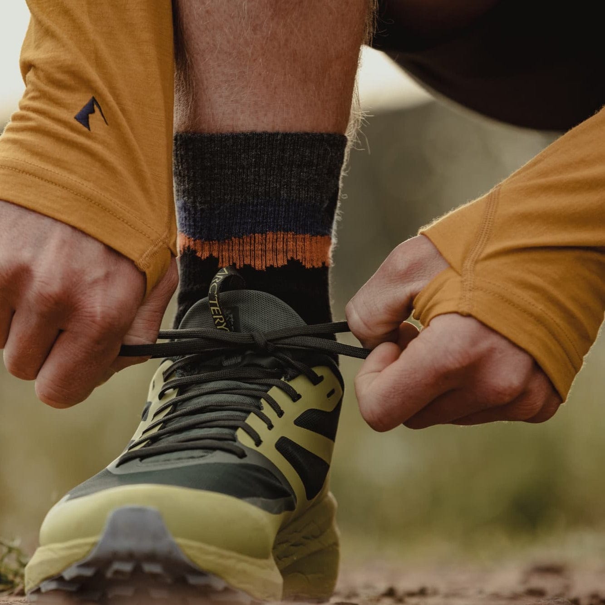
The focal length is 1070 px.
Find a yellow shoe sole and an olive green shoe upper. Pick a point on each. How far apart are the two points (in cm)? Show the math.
Yellow shoe sole: at (190, 561), depth ≈ 43.0 cm
Olive green shoe upper: at (236, 409), depth ≈ 50.8 cm
Offset across the image ≈ 5.5 cm
Depth offset = 50.8 − 43.0 = 7.8 cm
Straight-line distance = √(offset across the image² + depth offset²) = √(5.5² + 7.8²) = 9.5 cm
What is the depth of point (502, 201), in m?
0.496
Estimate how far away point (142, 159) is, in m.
0.509
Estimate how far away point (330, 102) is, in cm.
55.2
